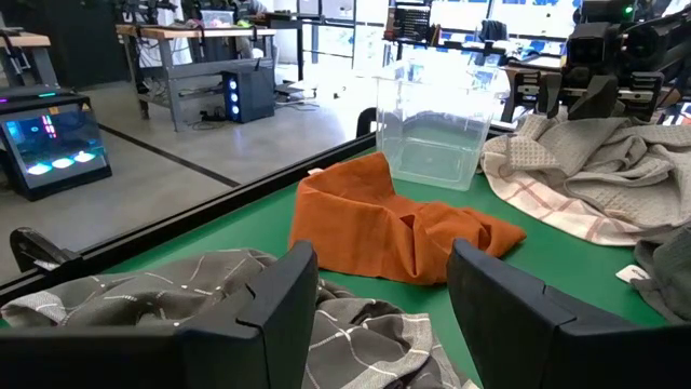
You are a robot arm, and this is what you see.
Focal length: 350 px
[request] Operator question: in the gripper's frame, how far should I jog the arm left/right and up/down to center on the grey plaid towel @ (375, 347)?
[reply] The sideways and vertical offset from the gripper's axis to the grey plaid towel @ (375, 347) is 0.7 centimetres right and 11.5 centimetres down.
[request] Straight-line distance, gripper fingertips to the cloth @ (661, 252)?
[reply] 35.6 centimetres away.
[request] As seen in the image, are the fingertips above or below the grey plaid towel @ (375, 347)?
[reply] The fingertips appear above the grey plaid towel @ (375, 347) in the image.
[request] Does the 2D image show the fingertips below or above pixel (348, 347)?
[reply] In the 2D image, the fingertips are above pixel (348, 347).
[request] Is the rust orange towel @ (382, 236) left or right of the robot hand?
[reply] For the rust orange towel @ (382, 236), it's right.
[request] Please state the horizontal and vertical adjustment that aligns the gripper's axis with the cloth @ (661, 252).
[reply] Aligning the claw with the cloth @ (661, 252) in the gripper frame takes 28.2 centimetres right and 10.3 centimetres down.
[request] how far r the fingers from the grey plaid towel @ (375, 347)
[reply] That's about 14.3 centimetres.
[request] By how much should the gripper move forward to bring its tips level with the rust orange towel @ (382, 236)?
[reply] The rust orange towel @ (382, 236) is 21.2 centimetres ahead.
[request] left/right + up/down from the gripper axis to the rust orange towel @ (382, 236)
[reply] To center the rust orange towel @ (382, 236) on the tool axis, the gripper moves 2.2 centimetres right and 9.6 centimetres down.
